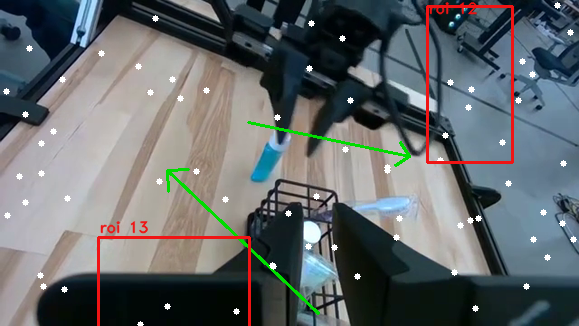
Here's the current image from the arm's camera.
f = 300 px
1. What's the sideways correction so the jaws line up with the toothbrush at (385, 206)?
Right by 3.2 inches.
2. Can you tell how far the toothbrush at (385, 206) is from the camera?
Approx. 11.2 inches.
